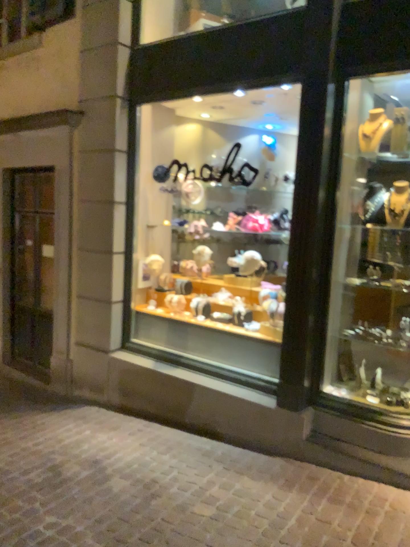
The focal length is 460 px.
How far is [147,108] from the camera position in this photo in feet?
15.0

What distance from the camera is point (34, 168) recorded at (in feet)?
15.9

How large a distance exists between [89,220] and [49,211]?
0.58 metres

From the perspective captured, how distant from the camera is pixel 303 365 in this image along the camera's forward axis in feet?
11.0

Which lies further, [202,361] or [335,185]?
[202,361]

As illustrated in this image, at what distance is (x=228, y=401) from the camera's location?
362 centimetres

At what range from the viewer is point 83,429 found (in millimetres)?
3852

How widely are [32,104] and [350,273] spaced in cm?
357

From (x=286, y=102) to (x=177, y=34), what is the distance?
3.64ft

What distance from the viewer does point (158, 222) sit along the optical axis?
482cm

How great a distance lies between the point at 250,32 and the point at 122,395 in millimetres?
3324

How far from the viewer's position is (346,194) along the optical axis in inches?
137

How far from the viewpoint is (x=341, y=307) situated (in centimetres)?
370

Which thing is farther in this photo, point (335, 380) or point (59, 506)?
point (335, 380)

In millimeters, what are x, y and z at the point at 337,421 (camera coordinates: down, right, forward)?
(1091, 948, 3277)

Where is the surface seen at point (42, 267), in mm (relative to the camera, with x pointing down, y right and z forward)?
(-4, -1712, 4883)

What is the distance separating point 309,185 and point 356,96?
88cm

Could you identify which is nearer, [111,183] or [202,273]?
[111,183]

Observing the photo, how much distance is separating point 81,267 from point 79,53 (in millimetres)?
2067

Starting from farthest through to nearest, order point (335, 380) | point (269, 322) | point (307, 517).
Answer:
point (269, 322) > point (335, 380) > point (307, 517)

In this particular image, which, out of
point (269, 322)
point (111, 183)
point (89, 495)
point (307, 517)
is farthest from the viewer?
point (111, 183)

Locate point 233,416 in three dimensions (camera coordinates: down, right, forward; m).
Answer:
(1.17, 0.22, 3.60)

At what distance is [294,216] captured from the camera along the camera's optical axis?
127 inches
